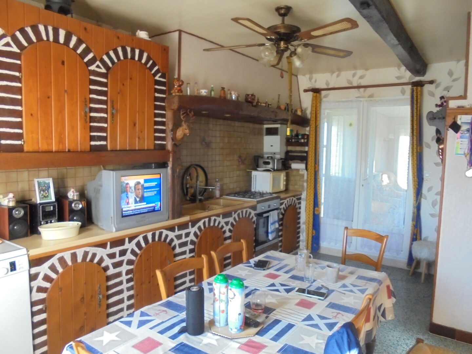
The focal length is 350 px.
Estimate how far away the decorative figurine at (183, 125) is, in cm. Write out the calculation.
Edges: (190, 109), (176, 144)
True size: about 32.2 cm
Size in pixels = sqrt((190 - 176)^2 + (144 - 109)^2) = 38 px
Distance from the camera = focal length * true size / size in pixels = 350 * 32.2 / 38 = 296.6 cm
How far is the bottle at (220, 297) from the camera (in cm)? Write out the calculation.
Edges: (220, 273), (220, 327)
True size: about 24.7 cm
Size in pixels = 327 - 273 = 54 px
Distance from the camera = focal length * true size / size in pixels = 350 * 24.7 / 54 = 160.1 cm
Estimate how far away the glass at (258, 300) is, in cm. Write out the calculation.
Edges: (259, 290), (258, 313)
True size: about 12.0 cm
Size in pixels = sqrt((259 - 258)^2 + (313 - 290)^2) = 23 px
Distance from the camera = focal length * true size / size in pixels = 350 * 12.0 / 23 = 182.6 cm
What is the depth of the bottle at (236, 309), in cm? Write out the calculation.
Edges: (236, 278), (236, 333)
True size: about 22.8 cm
Size in pixels = 333 - 278 = 55 px
Distance from the camera = focal length * true size / size in pixels = 350 * 22.8 / 55 = 145.1 cm
